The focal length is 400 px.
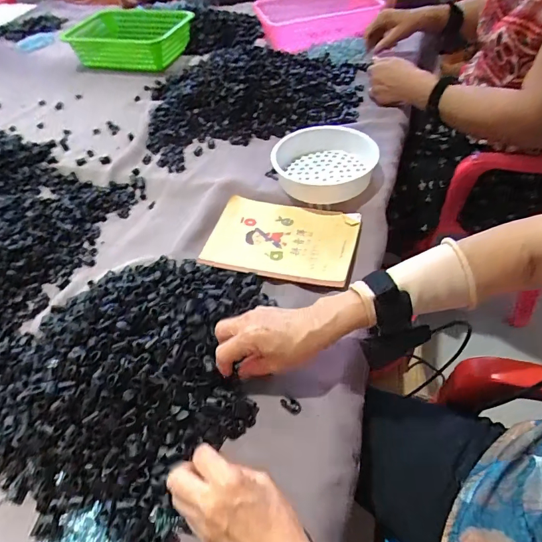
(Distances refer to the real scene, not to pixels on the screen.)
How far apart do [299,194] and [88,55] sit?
776mm

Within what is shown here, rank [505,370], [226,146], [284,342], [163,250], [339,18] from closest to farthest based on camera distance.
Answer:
1. [284,342]
2. [505,370]
3. [163,250]
4. [226,146]
5. [339,18]

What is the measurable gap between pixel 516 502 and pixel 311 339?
0.21m

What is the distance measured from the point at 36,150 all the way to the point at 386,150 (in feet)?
2.15

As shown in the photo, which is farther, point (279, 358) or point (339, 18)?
point (339, 18)

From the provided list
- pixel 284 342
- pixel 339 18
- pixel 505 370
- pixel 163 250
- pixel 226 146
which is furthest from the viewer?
pixel 339 18

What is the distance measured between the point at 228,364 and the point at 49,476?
0.646ft

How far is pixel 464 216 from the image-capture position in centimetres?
84.0

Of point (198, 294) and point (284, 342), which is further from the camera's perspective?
point (198, 294)

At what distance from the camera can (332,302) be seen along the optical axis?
422mm

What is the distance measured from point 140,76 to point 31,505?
95.5cm

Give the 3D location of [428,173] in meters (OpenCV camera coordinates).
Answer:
(0.332, -0.206, 0.848)

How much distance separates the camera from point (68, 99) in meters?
0.95

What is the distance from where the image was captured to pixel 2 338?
497 millimetres

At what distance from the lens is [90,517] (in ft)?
1.17

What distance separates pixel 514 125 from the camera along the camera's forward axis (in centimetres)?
68.6

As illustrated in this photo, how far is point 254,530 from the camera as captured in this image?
303 mm

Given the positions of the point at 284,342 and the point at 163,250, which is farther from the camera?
the point at 163,250

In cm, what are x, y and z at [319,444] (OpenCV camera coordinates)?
(4.8, 17.5, 40.3)

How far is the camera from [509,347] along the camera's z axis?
96.4cm

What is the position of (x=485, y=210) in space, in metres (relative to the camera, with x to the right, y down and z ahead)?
(0.439, -0.124, 0.822)

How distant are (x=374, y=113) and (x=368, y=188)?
0.27 metres

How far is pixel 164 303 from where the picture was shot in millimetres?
488
